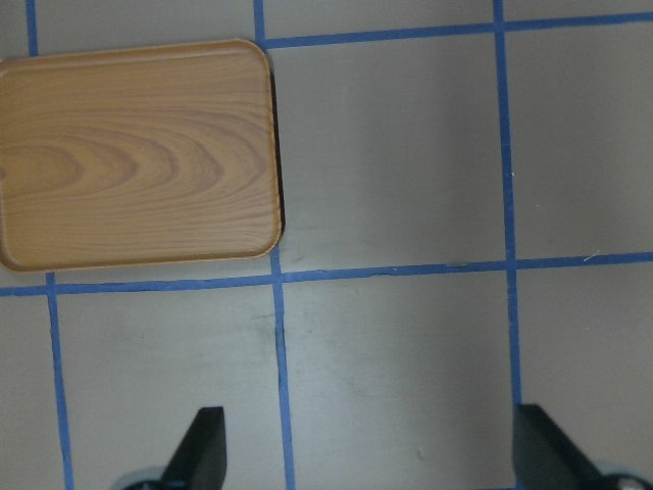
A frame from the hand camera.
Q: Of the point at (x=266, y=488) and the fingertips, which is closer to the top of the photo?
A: the fingertips
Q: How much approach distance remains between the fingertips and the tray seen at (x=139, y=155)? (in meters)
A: roughly 0.347m
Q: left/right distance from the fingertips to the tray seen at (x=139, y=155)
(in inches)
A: left by 8.3in
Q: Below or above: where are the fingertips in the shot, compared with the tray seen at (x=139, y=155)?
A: below
